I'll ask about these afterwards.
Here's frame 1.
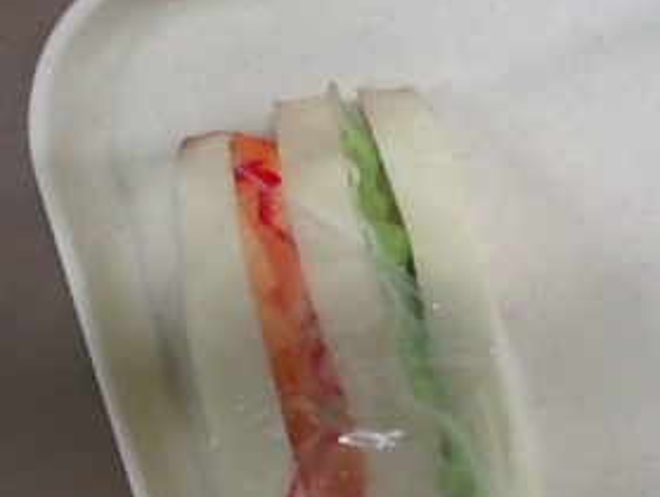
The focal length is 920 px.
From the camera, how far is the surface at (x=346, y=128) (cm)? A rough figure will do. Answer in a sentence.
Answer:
The surface at (x=346, y=128) lies at roughly 16 centimeters from the camera.
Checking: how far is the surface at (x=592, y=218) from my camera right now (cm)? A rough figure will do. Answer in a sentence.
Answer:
In this image, the depth of the surface at (x=592, y=218) is roughly 18 centimeters.
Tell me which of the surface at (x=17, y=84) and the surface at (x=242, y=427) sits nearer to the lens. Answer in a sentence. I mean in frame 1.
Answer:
For the surface at (x=17, y=84) versus the surface at (x=242, y=427), closer to the camera is the surface at (x=242, y=427).
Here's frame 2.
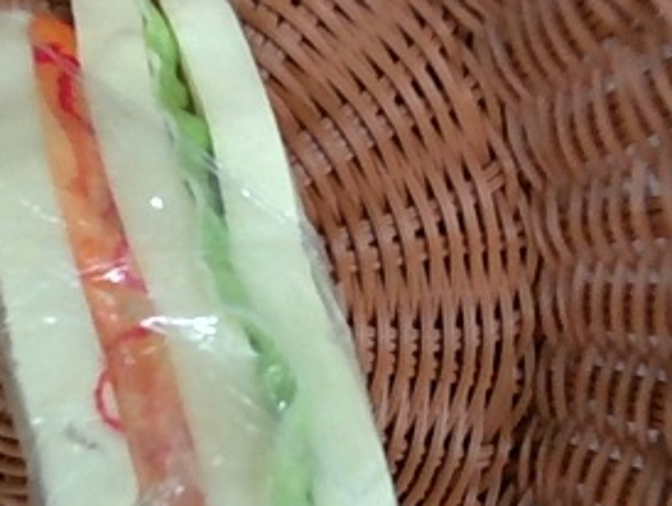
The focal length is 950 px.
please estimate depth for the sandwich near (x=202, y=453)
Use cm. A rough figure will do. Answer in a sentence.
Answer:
Seen from the camera, the sandwich near (x=202, y=453) lies at a depth of 13 centimeters.
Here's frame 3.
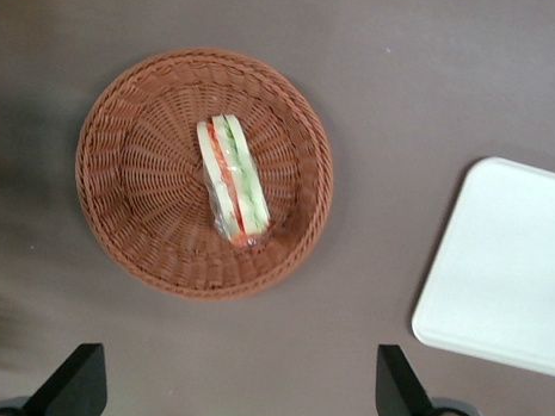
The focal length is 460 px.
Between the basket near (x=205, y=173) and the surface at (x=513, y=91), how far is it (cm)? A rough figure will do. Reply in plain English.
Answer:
Straight-line distance, the surface at (x=513, y=91) to the basket near (x=205, y=173): 38 centimeters.
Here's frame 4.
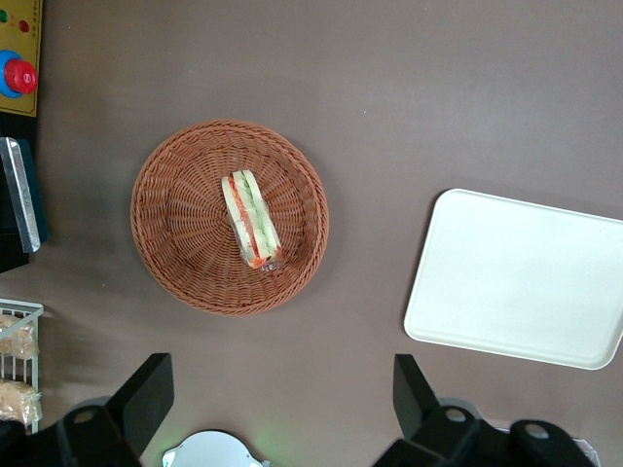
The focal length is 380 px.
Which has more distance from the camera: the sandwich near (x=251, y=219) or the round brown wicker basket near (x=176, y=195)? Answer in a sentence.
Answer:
As for the round brown wicker basket near (x=176, y=195) and the sandwich near (x=251, y=219), the farther away is the round brown wicker basket.
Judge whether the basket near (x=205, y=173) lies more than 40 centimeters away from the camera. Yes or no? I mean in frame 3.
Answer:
Yes
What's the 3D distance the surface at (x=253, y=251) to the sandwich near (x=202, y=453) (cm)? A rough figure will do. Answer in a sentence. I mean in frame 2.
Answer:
In the real scene, the surface at (x=253, y=251) and the sandwich near (x=202, y=453) are separated by 3 centimeters, point to point.
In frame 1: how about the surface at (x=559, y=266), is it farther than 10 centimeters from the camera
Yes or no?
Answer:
Yes
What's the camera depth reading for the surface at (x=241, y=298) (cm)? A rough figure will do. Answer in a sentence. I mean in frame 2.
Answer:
The range from the camera to the surface at (x=241, y=298) is 13 centimeters.
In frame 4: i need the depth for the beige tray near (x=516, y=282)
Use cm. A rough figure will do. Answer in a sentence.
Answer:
The beige tray near (x=516, y=282) appears at a camera distance of 63 centimeters.
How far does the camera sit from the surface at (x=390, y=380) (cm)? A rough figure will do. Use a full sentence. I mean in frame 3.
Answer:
The camera's distance to the surface at (x=390, y=380) comes out to 13 centimeters.
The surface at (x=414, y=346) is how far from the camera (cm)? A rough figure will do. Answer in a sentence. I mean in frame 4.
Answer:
The z-distance from the camera to the surface at (x=414, y=346) is 66 centimeters.
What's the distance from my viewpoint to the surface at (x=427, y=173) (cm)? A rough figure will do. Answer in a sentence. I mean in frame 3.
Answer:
The z-distance from the camera to the surface at (x=427, y=173) is 57 centimeters.
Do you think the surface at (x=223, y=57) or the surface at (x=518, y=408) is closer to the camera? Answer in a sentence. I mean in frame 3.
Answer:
The surface at (x=223, y=57) and the surface at (x=518, y=408) differ in depth, and the closer of them is the surface at (x=223, y=57).
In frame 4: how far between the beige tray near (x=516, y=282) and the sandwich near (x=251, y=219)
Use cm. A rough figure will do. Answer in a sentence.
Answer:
As the crow flies, the beige tray near (x=516, y=282) to the sandwich near (x=251, y=219) is 45 centimeters.
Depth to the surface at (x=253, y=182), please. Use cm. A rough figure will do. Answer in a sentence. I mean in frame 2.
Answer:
The range from the camera to the surface at (x=253, y=182) is 14 centimeters.
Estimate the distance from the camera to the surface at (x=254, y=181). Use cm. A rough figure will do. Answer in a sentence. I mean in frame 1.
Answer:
The photo places the surface at (x=254, y=181) at a depth of 15 centimeters.
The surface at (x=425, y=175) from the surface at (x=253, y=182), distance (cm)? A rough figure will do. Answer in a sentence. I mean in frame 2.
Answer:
In the real scene, the surface at (x=425, y=175) and the surface at (x=253, y=182) are separated by 7 centimeters, point to point.
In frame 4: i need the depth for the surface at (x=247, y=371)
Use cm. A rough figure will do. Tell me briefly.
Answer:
The surface at (x=247, y=371) is at a depth of 67 centimeters.
